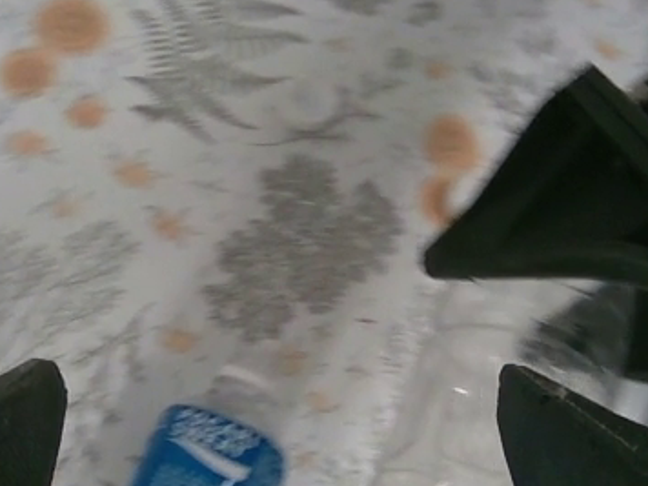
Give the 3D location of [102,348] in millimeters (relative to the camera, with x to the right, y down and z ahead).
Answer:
(-112, 53, 351)

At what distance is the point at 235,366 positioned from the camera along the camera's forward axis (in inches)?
14.54

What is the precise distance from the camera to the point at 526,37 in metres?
0.51

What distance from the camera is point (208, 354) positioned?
1.204 feet

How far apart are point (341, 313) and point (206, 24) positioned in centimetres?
19.2

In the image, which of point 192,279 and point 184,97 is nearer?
point 192,279

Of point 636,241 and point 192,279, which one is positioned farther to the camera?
point 192,279

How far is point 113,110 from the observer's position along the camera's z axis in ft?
1.30

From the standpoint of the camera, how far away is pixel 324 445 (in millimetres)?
371

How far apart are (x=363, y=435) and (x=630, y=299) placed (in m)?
0.16

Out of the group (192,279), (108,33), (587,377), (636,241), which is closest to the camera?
(636,241)

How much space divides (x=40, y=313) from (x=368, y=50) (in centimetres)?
25.9

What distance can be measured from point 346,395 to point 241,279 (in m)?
0.09

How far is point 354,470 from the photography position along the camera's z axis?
37.1cm

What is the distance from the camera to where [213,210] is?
0.39 meters

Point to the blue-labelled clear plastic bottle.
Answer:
[208,479]

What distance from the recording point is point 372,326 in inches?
15.81

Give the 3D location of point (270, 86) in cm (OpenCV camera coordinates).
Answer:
(-3.3, -9.3, 43.2)
